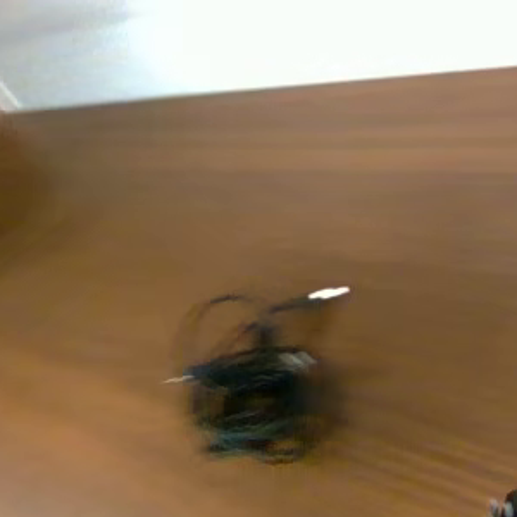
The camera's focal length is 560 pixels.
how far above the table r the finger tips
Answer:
roughly 25.8 cm
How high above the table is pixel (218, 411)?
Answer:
roughly 1.5 cm
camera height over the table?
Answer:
roughly 34.5 cm
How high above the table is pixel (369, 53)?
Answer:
roughly 2.2 cm
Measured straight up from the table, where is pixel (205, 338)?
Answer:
roughly 0.0 cm
